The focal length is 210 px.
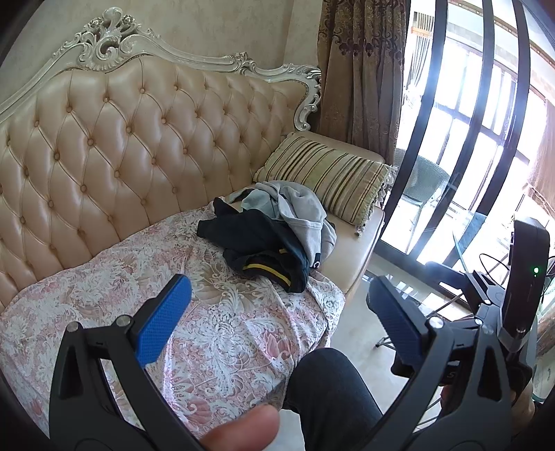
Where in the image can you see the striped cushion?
(332, 177)

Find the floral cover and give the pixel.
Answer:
(103, 295)

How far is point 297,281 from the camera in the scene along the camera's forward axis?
42.1 centimetres

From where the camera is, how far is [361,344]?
2.965 ft

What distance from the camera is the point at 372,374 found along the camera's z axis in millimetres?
754
